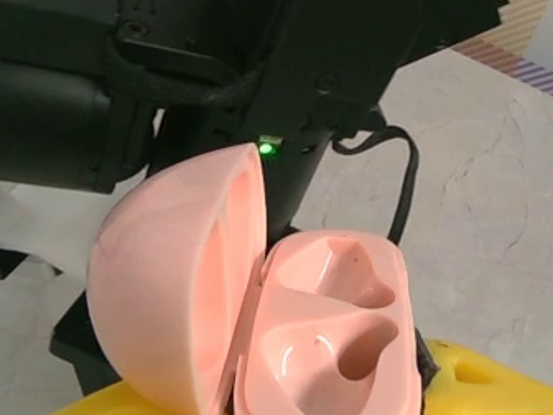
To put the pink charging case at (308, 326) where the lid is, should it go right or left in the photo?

left

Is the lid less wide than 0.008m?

no

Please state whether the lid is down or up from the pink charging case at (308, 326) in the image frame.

up

